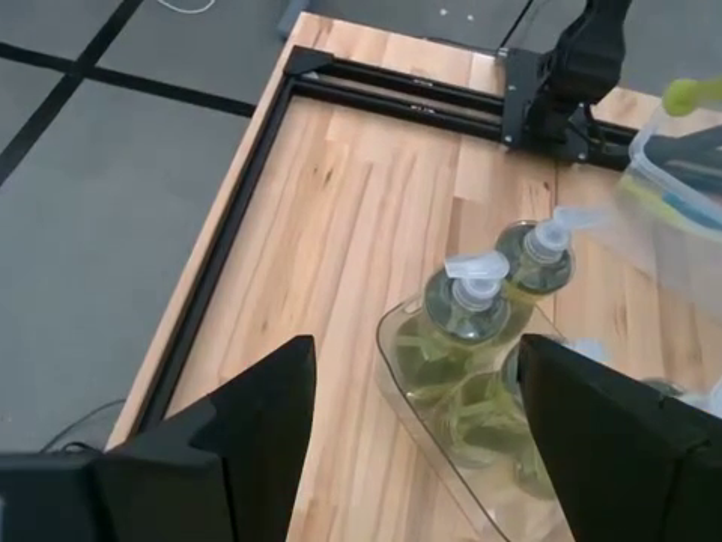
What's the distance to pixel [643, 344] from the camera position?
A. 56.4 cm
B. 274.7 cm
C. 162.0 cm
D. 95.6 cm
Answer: A
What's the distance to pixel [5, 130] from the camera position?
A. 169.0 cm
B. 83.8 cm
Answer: A
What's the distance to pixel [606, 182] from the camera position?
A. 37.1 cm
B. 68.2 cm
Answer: B
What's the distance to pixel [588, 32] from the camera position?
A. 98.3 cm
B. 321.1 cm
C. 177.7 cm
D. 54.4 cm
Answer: D
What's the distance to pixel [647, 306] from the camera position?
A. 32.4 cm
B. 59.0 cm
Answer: B
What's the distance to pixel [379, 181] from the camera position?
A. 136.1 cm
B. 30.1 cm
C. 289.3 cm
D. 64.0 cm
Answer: D
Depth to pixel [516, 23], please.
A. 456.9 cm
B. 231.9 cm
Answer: B
